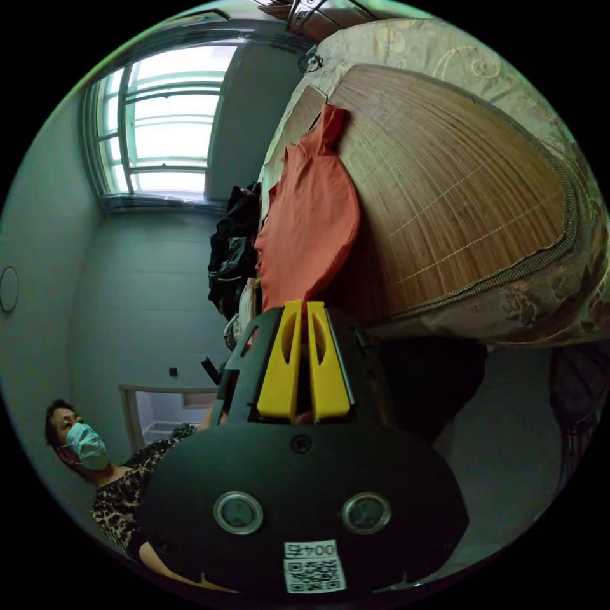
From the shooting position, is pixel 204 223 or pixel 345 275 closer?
pixel 345 275

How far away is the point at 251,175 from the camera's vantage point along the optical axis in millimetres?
1812

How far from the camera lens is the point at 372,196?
237 mm

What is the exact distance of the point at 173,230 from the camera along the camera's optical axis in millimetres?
2108

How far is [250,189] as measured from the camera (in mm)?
1218

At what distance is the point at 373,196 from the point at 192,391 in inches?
98.35

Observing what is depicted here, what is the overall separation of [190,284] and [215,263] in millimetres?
1218

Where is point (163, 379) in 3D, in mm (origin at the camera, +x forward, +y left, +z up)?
(1669, 1763, -864)

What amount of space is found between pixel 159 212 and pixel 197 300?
171.0 cm

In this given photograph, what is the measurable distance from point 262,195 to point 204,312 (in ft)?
5.603

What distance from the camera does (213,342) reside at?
2096 millimetres

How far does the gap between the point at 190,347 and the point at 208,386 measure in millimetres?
536

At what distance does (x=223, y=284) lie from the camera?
1.248 meters

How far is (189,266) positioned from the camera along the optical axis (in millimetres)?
2154

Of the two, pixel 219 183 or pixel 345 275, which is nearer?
pixel 345 275

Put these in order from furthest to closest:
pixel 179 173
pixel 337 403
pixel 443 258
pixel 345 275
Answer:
pixel 179 173, pixel 345 275, pixel 443 258, pixel 337 403

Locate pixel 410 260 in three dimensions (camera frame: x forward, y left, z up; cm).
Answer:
(18.4, -12.3, 5.7)

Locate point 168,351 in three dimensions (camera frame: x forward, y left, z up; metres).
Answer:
(1.795, 1.725, -0.526)

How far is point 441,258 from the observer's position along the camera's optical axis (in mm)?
146

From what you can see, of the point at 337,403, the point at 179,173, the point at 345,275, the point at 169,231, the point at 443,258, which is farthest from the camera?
the point at 169,231

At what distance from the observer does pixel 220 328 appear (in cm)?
218.3

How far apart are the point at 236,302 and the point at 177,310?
1.343 metres

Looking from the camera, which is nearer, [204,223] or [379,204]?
[379,204]
